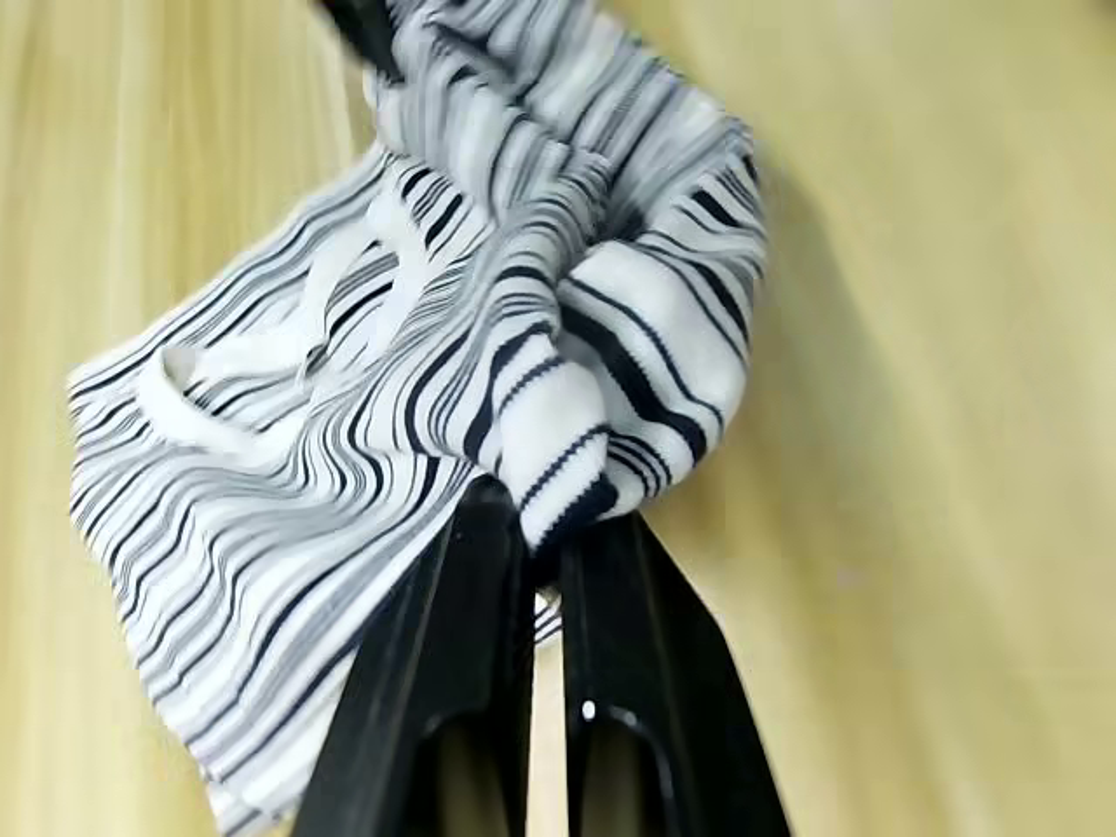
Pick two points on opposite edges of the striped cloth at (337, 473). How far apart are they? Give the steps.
Real span ≈ 26.0 cm
Edges: (148, 689), (683, 80)
Span in the image = √((683 - 148)² + (689 - 80)²) = 811 px
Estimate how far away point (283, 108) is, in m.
0.259
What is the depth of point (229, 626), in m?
0.160
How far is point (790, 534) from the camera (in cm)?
13.6
